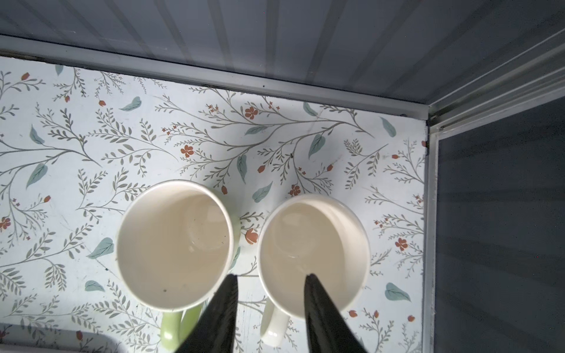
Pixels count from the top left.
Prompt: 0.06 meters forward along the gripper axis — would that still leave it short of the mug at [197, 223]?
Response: Yep.

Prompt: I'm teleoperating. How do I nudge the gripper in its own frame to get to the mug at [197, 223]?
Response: Left by 0.088 meters, down by 0.071 meters and forward by 0.126 meters.

